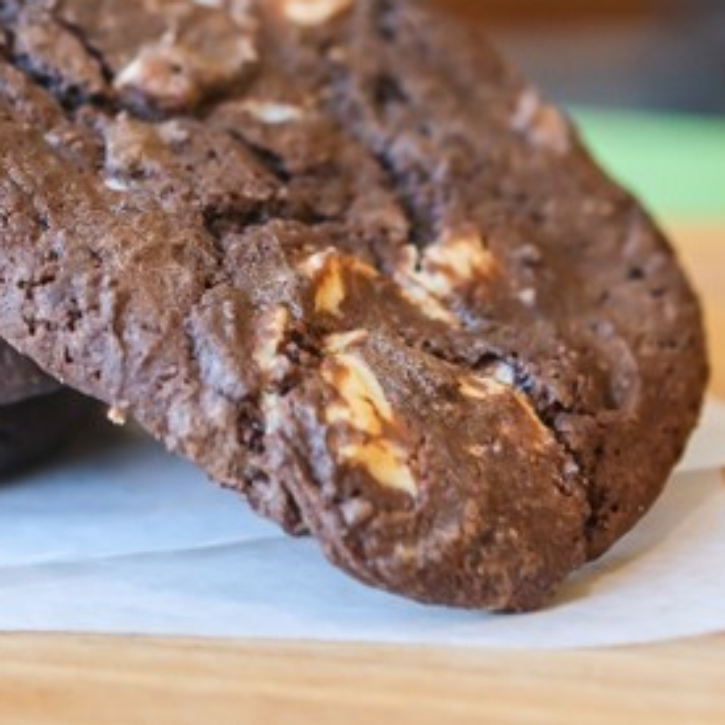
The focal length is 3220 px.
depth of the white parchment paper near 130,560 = 0.30m
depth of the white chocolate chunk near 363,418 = 0.28m
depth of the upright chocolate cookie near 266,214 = 0.30m
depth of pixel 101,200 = 0.29m
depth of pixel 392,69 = 0.33m
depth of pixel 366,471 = 0.28m
